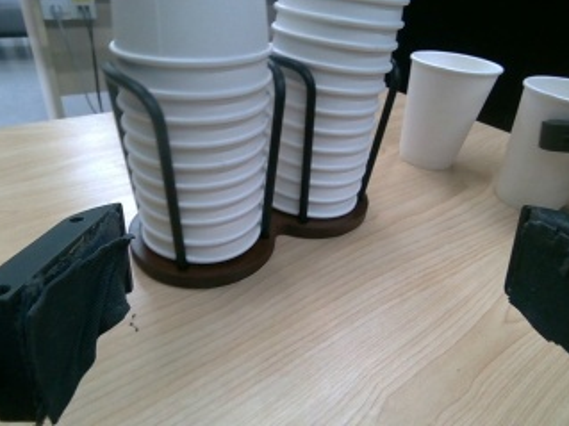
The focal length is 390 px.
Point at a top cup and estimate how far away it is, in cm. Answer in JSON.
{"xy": [198, 29], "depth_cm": 17.6}
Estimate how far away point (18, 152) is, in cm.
38.9
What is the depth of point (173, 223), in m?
0.226
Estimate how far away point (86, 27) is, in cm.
137.9
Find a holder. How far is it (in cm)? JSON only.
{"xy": [179, 273], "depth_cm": 24.6}
